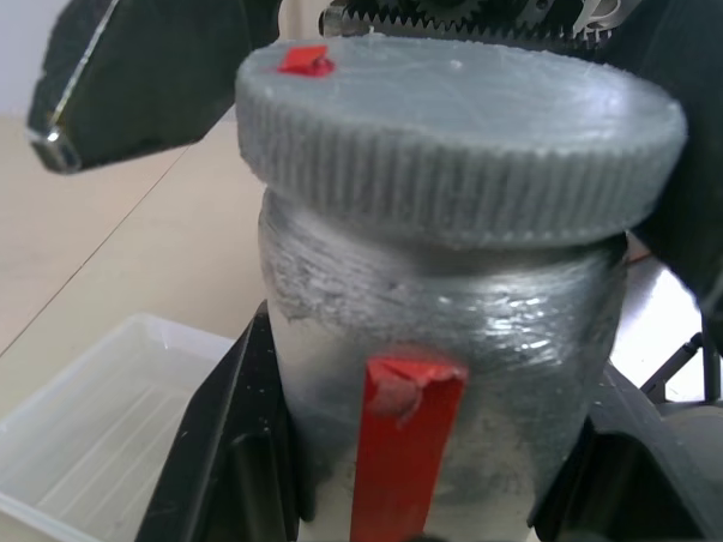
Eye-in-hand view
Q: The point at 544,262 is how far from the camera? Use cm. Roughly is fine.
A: Approximately 5 centimeters
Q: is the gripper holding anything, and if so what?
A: Yes, it looks to be holding a silver container with a grey lid.
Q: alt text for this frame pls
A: Close-up of a silver container with a ribbed grey lid and red tape between black gripper fingers.
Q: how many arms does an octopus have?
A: An octopus has eight arms.
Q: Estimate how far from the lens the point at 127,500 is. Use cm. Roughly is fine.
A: Approximately 22 centimeters
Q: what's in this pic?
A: A wrist-camera view of a shiny silver container with a grey screw-style lid and red tape marks, with an empty translucent plastic tray on a pale surface at the lower left.
